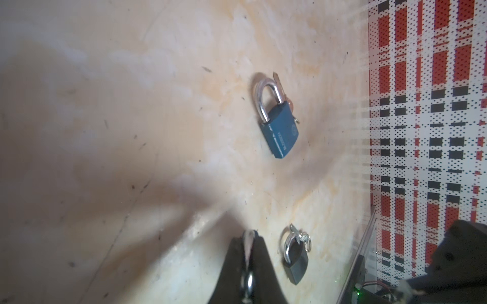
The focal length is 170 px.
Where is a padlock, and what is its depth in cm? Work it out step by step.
Pixel: (278, 125)
Edge pixels: (261, 80), (288, 152)
Apparent size = √((288 - 261)² + (152 - 80)²) = 77 px
True size ≈ 6.2 cm
Distance from the camera = focal length · true size / apparent size = 170 · 6.2 / 77 = 13.7 cm
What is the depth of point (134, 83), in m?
0.082
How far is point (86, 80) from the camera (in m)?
0.070
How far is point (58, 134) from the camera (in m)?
0.065
